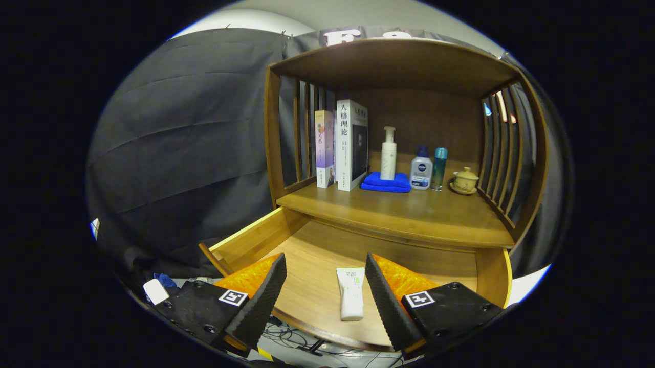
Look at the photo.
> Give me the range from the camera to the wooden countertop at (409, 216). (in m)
0.294 metres.
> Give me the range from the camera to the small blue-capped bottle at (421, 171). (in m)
0.411 metres.
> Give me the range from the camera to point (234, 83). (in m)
0.656 metres.
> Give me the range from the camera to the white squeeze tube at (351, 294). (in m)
0.233 metres.
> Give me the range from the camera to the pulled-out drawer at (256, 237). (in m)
0.319 metres.
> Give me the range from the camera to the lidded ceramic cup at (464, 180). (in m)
0.356 metres.
